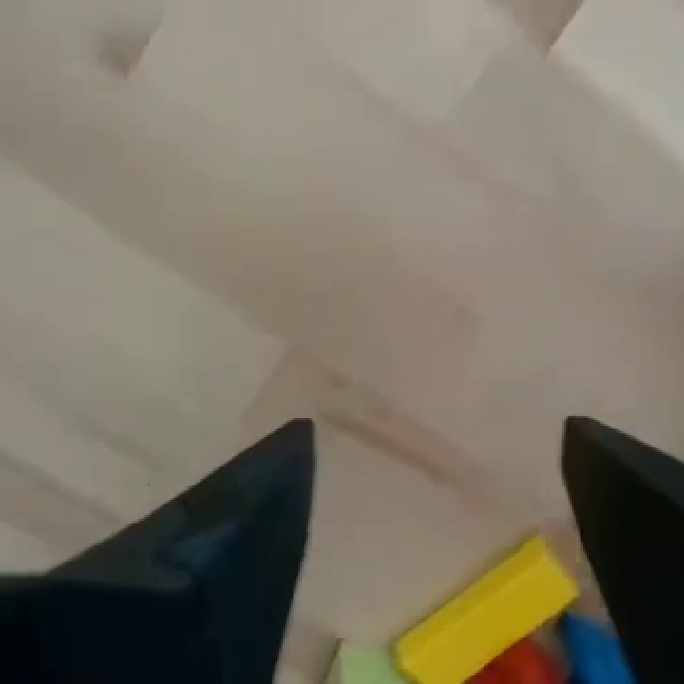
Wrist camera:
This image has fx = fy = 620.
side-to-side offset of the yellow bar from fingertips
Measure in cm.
4.2 centimetres to the right

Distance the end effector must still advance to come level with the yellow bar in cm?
approx. 10.4 centimetres

